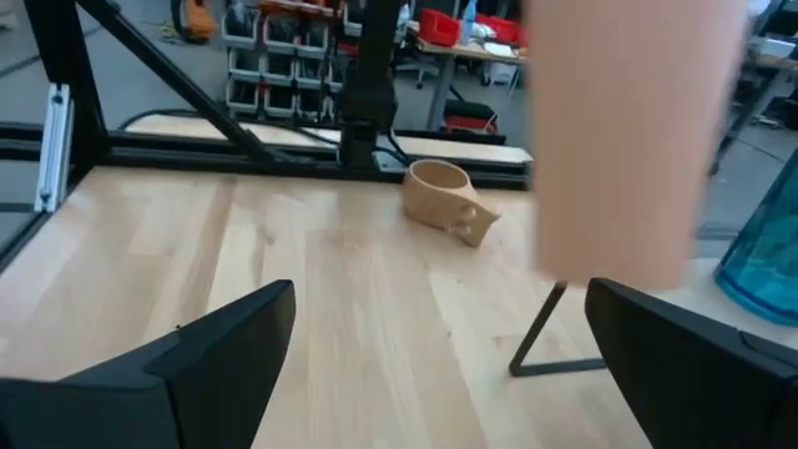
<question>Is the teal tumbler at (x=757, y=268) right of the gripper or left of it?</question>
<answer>To grasp the teal tumbler at (x=757, y=268), the jaws have to slide right.</answer>
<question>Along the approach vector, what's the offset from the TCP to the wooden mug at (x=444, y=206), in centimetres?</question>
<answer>The forward offset of the wooden mug at (x=444, y=206) from the gripper's fingertips along the approach axis is 41cm.</answer>
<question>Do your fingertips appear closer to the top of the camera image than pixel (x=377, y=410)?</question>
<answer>Yes.</answer>
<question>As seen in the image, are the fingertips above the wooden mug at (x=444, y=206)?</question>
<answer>No.</answer>
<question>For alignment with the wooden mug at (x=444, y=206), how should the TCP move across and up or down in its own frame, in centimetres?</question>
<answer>The alignment correction needed for the wooden mug at (x=444, y=206) in the gripper's own frame is 5cm to the right and 11cm down.</answer>
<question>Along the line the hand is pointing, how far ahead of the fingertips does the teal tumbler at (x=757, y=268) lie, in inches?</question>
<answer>The approach-axis offset between the TCP and the teal tumbler at (x=757, y=268) is 6in.</answer>
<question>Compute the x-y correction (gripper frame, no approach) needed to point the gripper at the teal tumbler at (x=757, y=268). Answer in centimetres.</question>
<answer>Aligning the claw with the teal tumbler at (x=757, y=268) in the tool frame takes 24cm to the right and 7cm down.</answer>
